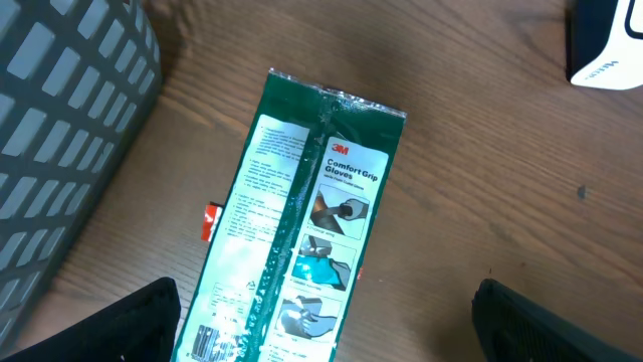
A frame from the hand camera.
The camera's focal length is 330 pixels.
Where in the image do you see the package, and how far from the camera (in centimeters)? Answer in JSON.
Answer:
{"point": [300, 221], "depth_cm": 30}
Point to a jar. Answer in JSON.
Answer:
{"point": null}
